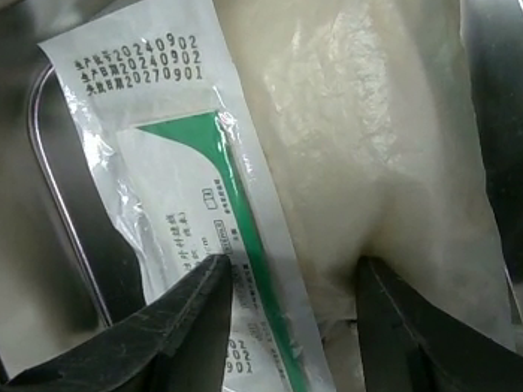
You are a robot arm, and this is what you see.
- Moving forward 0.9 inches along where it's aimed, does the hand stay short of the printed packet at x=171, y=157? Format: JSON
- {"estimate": false}
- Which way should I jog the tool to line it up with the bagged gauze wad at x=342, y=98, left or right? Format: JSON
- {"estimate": "right"}
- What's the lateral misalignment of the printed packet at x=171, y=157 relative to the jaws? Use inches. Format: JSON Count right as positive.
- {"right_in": -1.0}
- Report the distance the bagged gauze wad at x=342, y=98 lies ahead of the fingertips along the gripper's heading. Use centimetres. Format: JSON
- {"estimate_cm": 1.0}
